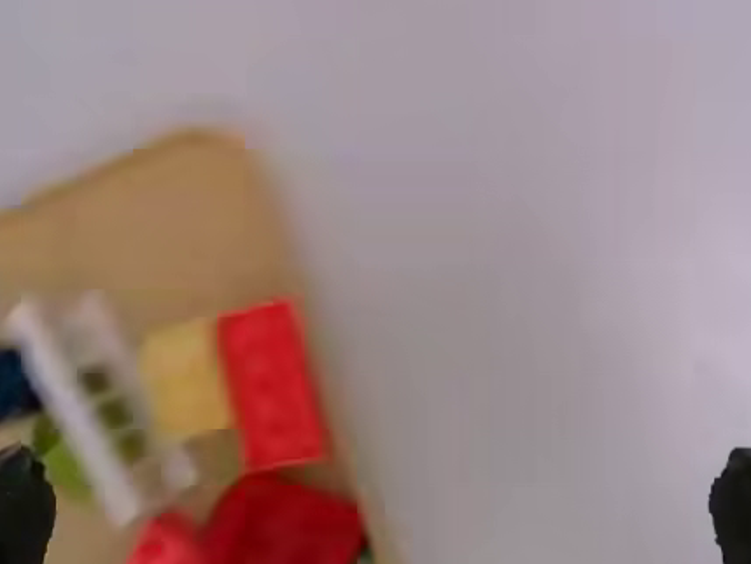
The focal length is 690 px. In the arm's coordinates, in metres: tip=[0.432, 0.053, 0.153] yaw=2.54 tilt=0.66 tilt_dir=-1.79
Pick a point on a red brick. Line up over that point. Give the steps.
Red brick: at (272, 380)
Where the gripper would land: (504, 395)
Gap right in the image ≈ -0.090 m
Gap up in the image ≈ 0.005 m
Image right, in the arm's axes = (cos(yaw), sin(yaw)) = (cos(2.54), sin(2.54)) = (-0.824, 0.566)
Image up, in the arm's axes = (-sin(yaw), cos(yaw)) = (-0.566, -0.824)
Move = gap right × image right + gap up × image up = -0.090 × (-0.824, 0.566) + 0.005 × (-0.566, -0.824) = (0.071, -0.055) m
New position = tip + move = (0.432, 0.053) + (0.071, -0.055) = (0.503, -0.002) m
Distance to move = √(0.071² + (-0.055)²) = 0.090 m
Lined up to begin with (within 0.02 m)? 0.090 ≥ 0.02, so no
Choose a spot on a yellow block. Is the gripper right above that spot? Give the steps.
Yellow block: at (186, 377)
Where the gripper would land: (504, 395)
Gap right in the image ≈ -0.124 m
Gap up in the image ≈ 0.006 m
Image right, in the arm's axes = (cos(yaw), sin(yaw)) = (cos(2.54), sin(2.54)) = (-0.824, 0.566)
Image up, in the arm's axes = (-sin(yaw), cos(yaw)) = (-0.566, -0.824)
Move = gap right × image right + gap up × image up = -0.124 × (-0.824, 0.566) + 0.006 × (-0.566, -0.824) = (0.099, -0.075) m
New position = tip + move = (0.432, 0.053) + (0.099, -0.075) = (0.531, -0.022) m
Distance to move = √(0.099² + (-0.075)²) = 0.124 m
Lined up (within 0.02 m)? 0.124 ≥ 0.02, so no
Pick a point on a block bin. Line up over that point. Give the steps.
Block bin: at (191, 225)
Where the gripper would land: (504, 395)
Gap right in the image ≈ -0.133 m
Gap up in the image ≈ 0.071 m
Image right, in the arm's axes = (cos(yaw), sin(yaw)) = (cos(2.54), sin(2.54)) = (-0.824, 0.566)
Image up, in the arm's axes = (-sin(yaw), cos(yaw)) = (-0.566, -0.824)
Move = gap right × image right + gap up × image up = -0.133 × (-0.824, 0.566) + 0.071 × (-0.566, -0.824) = (0.069, -0.134) m
New position = tip + move = (0.432, 0.053) + (0.069, -0.134) = (0.501, -0.081) m
Distance to move = √(0.069² + (-0.134)²) = 0.151 m
Lined up to begin with (within 0.02 m)? 0.151 ≥ 0.02, so no
